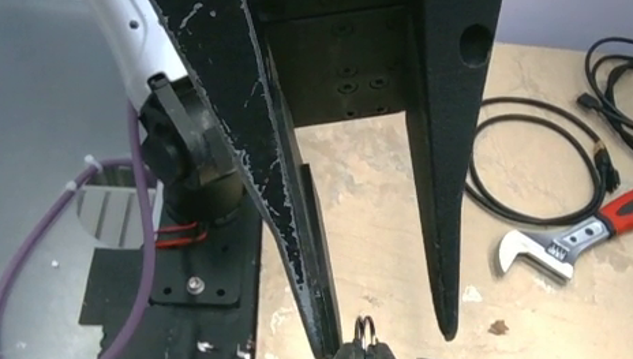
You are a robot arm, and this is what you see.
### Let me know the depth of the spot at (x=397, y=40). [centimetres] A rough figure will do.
Roughly 16 centimetres.

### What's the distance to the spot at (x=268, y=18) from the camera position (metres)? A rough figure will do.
Roughly 0.15 metres.

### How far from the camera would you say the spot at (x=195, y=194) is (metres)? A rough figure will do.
Roughly 0.47 metres.

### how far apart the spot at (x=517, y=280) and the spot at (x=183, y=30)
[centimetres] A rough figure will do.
Roughly 45 centimetres.

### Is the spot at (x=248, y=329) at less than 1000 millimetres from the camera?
Yes.

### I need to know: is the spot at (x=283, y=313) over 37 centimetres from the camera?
Yes.

